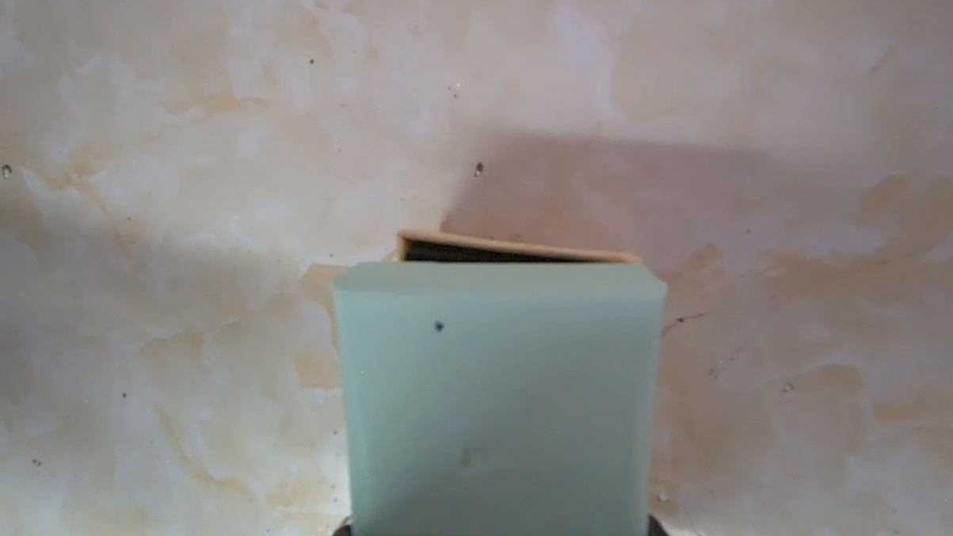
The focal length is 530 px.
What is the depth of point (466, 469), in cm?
8.1
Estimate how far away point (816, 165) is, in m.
0.117
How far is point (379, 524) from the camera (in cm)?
8.2
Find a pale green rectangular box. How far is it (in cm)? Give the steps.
Position in the image: (496, 361)
Opposite edges: (352, 500), (646, 500)
Span in pixels = 646 - 352 = 294 px
Physical span ~ 4.5 cm
Distance = focal length * physical span / span in pixels = 530 * 4.5 / 294 = 8.1 cm
